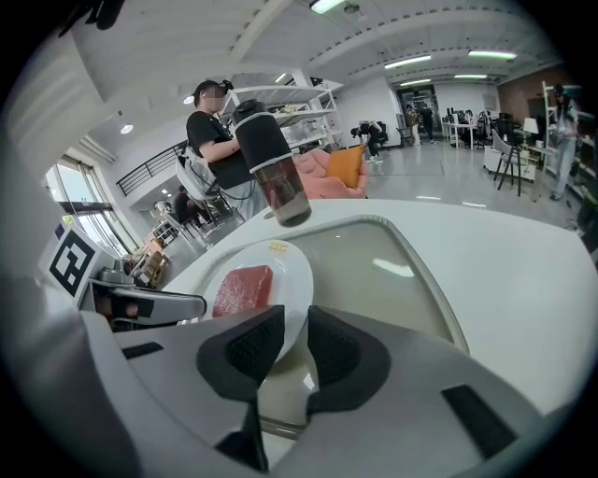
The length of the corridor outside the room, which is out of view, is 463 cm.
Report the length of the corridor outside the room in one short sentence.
The corridor outside the room is 463 cm long.
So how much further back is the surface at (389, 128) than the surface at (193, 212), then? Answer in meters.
Approximately 0.9 meters
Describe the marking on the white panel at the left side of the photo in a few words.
Black and white square marker
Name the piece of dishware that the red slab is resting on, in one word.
Plate
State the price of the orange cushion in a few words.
Can't tell from the photo
